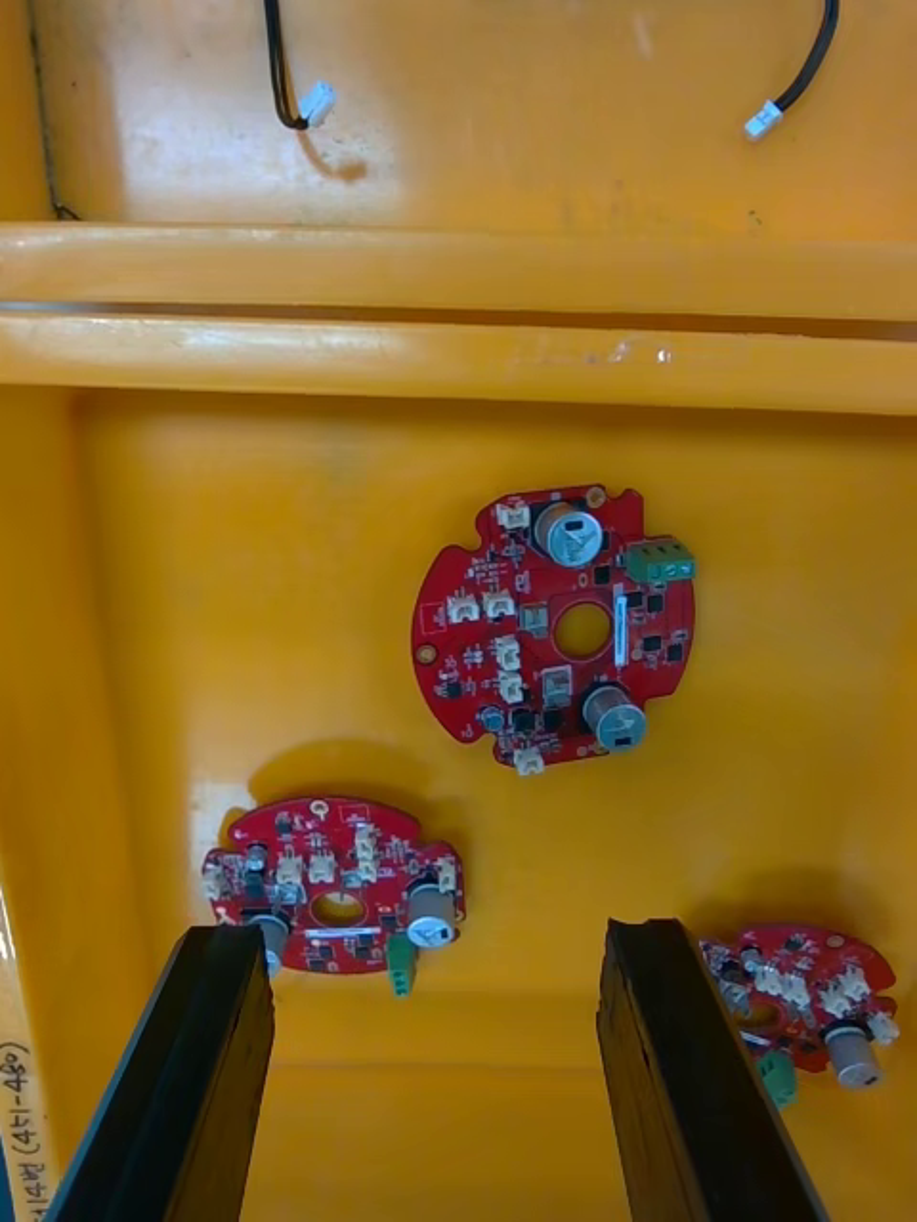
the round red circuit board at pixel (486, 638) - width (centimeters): 9
